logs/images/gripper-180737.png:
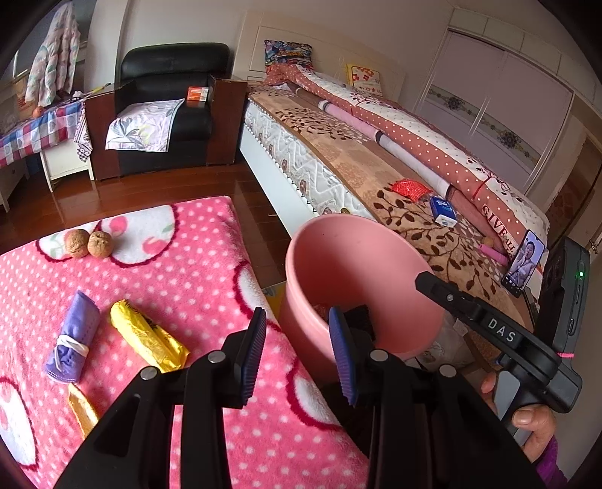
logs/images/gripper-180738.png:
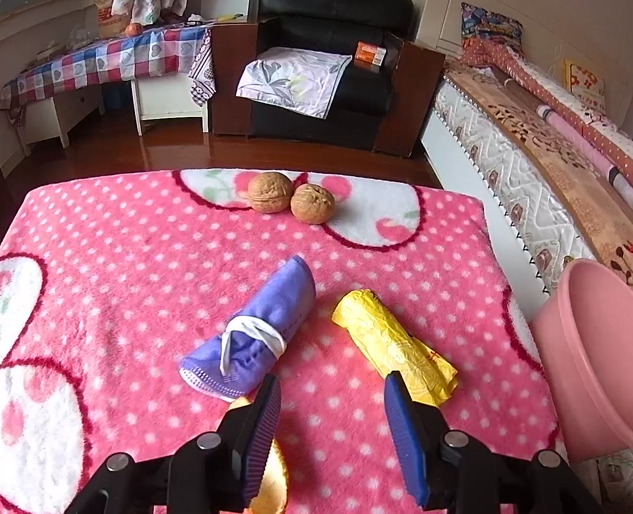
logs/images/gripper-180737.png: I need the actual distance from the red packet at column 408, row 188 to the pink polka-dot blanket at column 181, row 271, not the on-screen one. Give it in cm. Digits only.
49.2
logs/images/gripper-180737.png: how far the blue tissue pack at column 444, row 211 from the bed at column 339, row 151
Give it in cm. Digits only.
33.5
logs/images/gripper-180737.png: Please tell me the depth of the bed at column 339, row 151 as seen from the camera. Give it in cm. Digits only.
60.9
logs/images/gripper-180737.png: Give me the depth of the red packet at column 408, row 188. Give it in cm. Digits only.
48.4
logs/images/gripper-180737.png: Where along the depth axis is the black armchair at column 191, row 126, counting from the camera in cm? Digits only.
99.9
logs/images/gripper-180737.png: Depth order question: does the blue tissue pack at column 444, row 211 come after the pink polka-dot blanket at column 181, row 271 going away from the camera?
Yes
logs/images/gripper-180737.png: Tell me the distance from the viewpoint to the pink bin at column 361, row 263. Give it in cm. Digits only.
39.7
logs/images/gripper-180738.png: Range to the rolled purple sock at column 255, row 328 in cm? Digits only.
17.2
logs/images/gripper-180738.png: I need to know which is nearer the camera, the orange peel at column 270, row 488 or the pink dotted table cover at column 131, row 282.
orange peel
